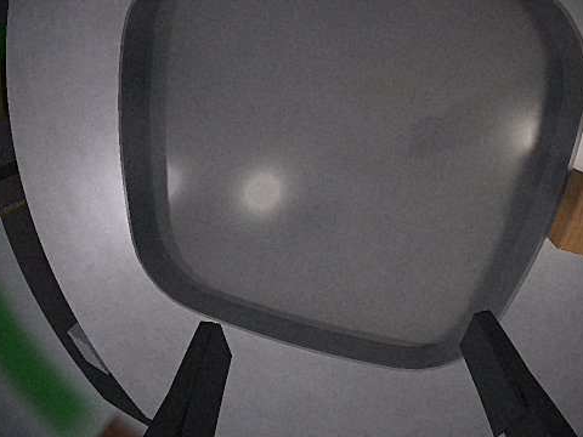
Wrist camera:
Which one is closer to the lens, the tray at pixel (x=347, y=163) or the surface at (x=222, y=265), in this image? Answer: the tray at pixel (x=347, y=163)
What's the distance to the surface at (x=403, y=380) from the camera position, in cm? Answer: approx. 23.9 cm
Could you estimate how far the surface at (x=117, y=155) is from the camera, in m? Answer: approx. 0.233 m
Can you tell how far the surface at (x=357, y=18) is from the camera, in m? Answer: approx. 0.134 m
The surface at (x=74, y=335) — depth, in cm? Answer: approx. 195.3 cm
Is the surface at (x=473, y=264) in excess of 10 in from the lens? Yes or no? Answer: no
